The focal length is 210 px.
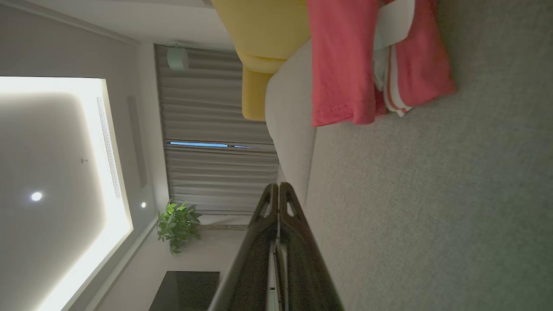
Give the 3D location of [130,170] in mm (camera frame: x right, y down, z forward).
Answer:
(-2298, -37, 3311)

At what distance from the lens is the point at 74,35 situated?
202.7 centimetres

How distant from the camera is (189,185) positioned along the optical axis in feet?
13.344

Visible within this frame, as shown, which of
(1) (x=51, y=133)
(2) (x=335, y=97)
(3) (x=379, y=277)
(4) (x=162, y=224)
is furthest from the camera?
(4) (x=162, y=224)

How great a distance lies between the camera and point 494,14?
100 millimetres

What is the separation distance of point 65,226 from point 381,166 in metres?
2.996

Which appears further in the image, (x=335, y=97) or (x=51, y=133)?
(x=51, y=133)

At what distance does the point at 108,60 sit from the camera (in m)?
2.582

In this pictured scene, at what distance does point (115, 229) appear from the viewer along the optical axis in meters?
2.901

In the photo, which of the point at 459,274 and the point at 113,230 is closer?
the point at 459,274

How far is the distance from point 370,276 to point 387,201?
7.3 cm

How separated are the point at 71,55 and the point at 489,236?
317.0 cm

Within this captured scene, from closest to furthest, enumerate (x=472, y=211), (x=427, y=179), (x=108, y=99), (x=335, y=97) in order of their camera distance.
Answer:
(x=472, y=211)
(x=427, y=179)
(x=335, y=97)
(x=108, y=99)

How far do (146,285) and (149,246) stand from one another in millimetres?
812

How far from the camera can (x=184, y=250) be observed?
3341mm

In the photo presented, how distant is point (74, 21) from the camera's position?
1.879 meters

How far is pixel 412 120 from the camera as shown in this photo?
15.2cm

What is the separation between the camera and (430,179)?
136 mm

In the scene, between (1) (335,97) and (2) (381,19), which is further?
(1) (335,97)

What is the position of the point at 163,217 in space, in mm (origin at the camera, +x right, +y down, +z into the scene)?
(-1835, 724, 3426)

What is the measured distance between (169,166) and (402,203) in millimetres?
4292

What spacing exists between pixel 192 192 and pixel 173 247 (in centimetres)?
113.2

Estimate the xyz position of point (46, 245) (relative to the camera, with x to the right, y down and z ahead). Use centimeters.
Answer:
(-205.3, 65.4, 179.6)
